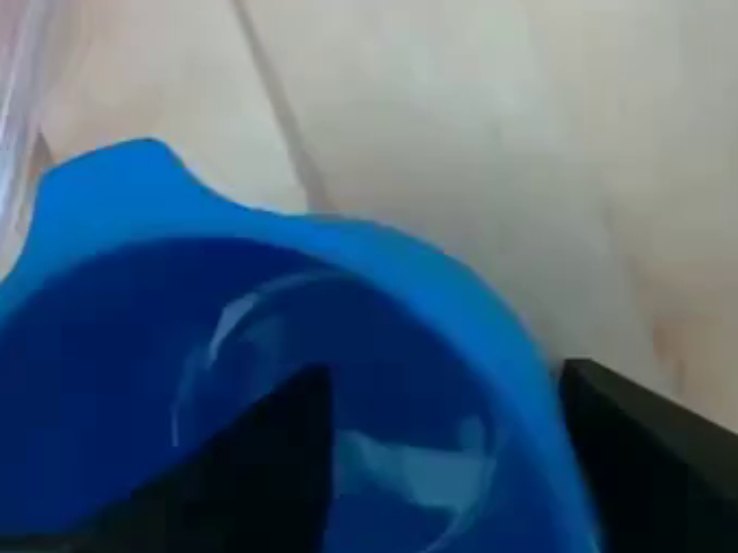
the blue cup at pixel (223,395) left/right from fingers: 4cm to the left
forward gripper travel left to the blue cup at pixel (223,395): 1cm
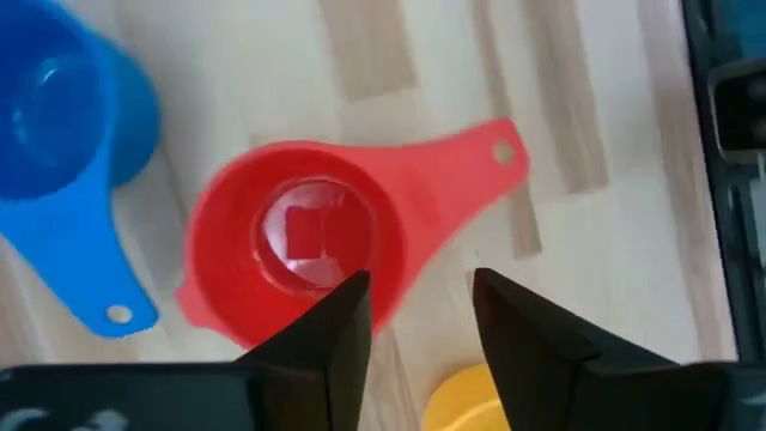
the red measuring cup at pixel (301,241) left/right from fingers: 5cm to the left
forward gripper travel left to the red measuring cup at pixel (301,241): 8cm
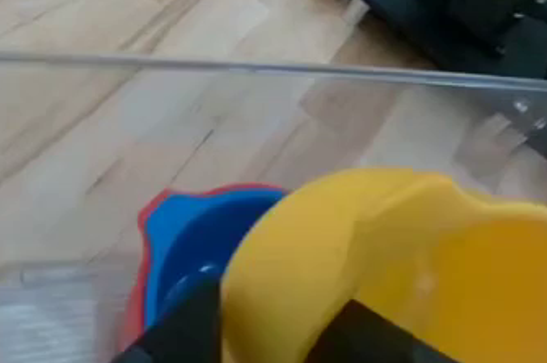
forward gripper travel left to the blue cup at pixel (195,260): 6cm
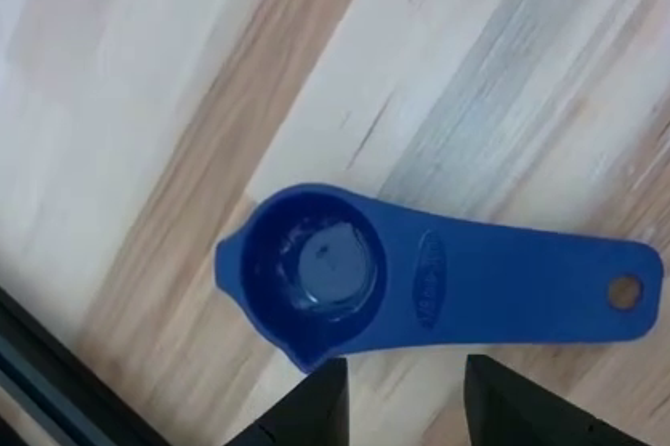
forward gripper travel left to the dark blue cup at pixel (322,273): 7cm
